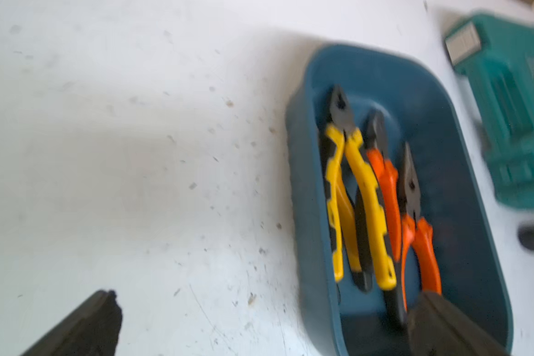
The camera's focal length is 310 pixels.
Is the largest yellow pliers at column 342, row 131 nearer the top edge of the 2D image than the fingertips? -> Yes.
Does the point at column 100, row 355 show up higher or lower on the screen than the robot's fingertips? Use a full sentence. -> The point at column 100, row 355 is lower in the image.
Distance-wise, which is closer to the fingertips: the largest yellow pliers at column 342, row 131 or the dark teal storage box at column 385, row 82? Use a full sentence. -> Of the largest yellow pliers at column 342, row 131 and the dark teal storage box at column 385, row 82, the fingers are closer to the largest yellow pliers.
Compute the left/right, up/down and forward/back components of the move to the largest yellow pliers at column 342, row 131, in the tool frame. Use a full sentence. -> The hand-frame displacement from the fingertips to the largest yellow pliers at column 342, row 131 is 6.8 cm to the right, 3.5 cm down and 18.3 cm forward.
